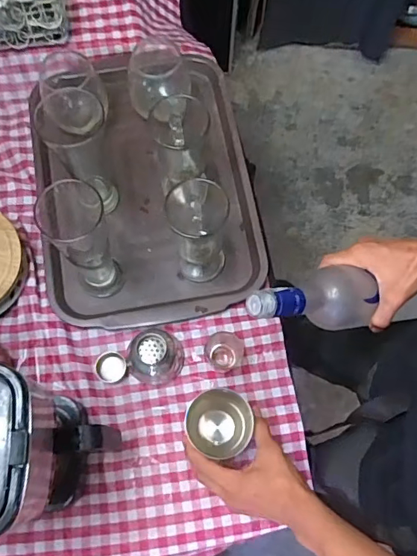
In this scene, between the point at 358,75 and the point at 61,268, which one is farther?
the point at 358,75

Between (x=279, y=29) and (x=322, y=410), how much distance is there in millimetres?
1198

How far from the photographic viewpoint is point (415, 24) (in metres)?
1.605

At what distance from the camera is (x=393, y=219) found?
143.8cm

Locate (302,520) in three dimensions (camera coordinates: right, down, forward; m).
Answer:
(0.092, 0.239, 0.438)

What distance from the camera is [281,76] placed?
1.618 meters

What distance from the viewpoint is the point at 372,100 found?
5.170 feet

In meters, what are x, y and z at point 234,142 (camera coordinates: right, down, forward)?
(0.039, -0.198, 0.728)

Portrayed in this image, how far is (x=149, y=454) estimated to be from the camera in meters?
0.568

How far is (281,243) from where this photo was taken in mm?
1416

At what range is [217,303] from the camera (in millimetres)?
625

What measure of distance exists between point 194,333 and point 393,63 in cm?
141.1

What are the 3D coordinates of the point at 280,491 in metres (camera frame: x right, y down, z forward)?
(0.073, 0.220, 0.459)

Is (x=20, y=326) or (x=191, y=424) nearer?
(x=191, y=424)

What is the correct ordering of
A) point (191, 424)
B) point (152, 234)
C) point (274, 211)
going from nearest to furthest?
point (191, 424)
point (152, 234)
point (274, 211)

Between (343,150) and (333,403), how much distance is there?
0.780 meters

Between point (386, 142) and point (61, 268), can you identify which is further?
point (386, 142)

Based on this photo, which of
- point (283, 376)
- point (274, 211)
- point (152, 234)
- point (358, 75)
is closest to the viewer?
point (283, 376)

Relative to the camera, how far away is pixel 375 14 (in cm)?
156.5

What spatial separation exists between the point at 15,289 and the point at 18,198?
14.3 centimetres

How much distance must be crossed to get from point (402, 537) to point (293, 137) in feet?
4.340

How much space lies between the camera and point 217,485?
47.2cm

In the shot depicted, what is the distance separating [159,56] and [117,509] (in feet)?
2.129
